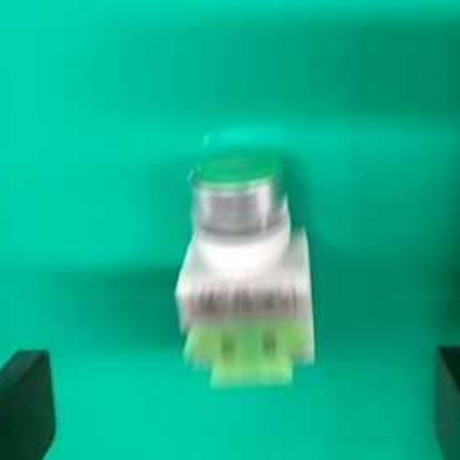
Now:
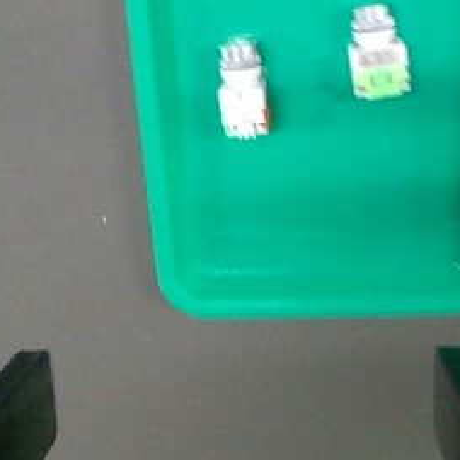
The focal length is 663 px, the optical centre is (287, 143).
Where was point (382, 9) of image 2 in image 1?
[267, 189]
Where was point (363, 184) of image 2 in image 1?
out of view
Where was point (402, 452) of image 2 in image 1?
out of view
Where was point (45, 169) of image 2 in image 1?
out of view
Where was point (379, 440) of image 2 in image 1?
out of view
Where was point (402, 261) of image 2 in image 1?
out of view
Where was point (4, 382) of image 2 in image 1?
on the gripper
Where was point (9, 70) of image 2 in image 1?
out of view
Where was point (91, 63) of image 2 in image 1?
out of view
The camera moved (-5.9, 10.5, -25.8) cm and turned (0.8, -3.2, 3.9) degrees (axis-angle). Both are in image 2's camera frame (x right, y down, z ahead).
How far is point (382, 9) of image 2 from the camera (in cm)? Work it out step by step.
In image 1: (267, 189)
Lens distortion: small
Corrected for the turn = (267, 189) rotated by (-0.8, 3.2, -3.9) degrees = (308, 198)
Shift in y = 198 − 9 = 189 px
Pixels from centre = 198 − 143 = 55 px
Depth = (focal length × move down − pixels from centre × move ahead) / shift = (663 × 10.5 − 55 × (-25.8)) / 189 = (6961.5 − (-1419)) / 189 = 8380.5 / 189 = 44.3 cm
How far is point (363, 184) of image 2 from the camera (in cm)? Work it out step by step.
In image 1: out of view, so can't triangulate
Depth ≈ 49.9 cm
